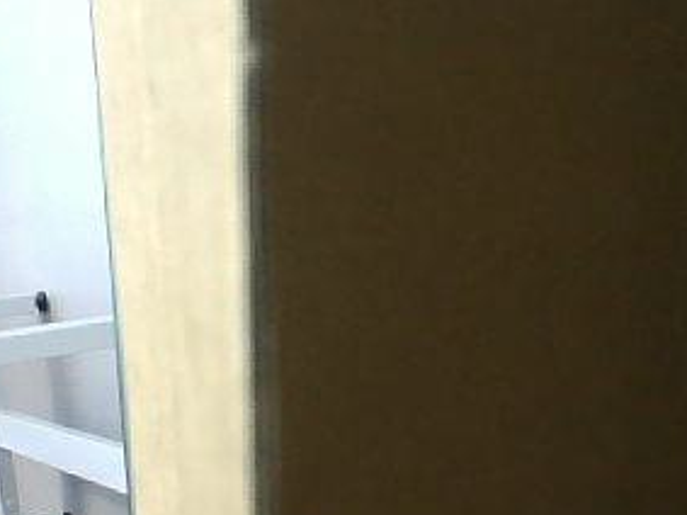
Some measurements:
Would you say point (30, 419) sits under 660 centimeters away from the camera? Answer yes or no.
Yes

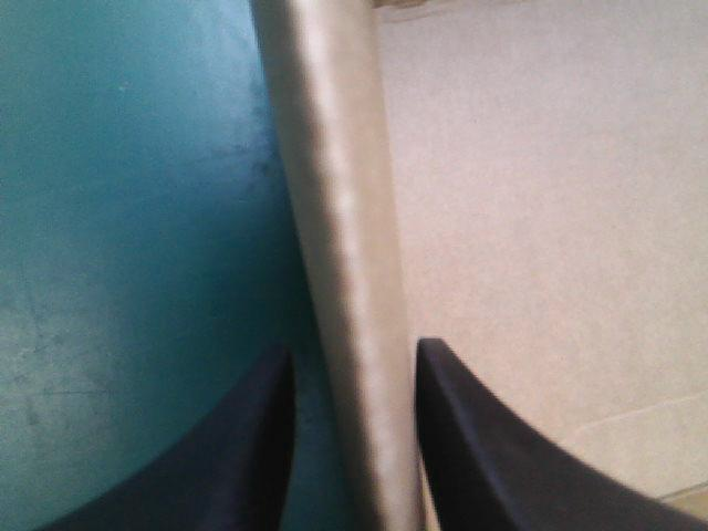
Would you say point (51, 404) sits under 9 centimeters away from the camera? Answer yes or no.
No

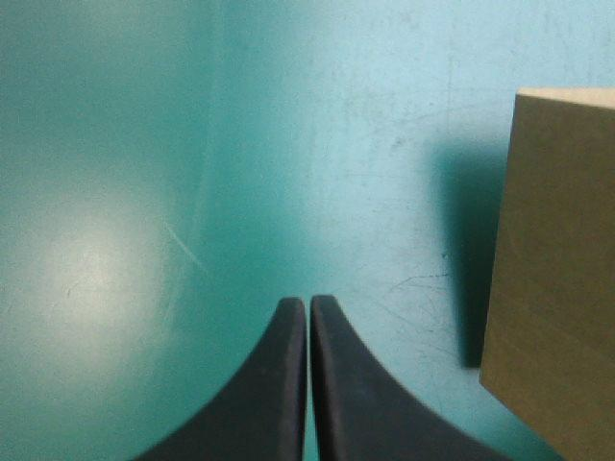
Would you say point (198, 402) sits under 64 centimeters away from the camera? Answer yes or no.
Yes

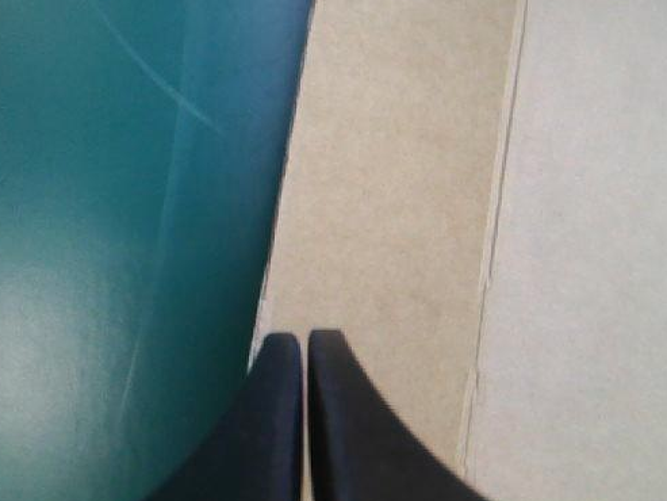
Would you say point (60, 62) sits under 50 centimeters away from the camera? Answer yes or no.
Yes

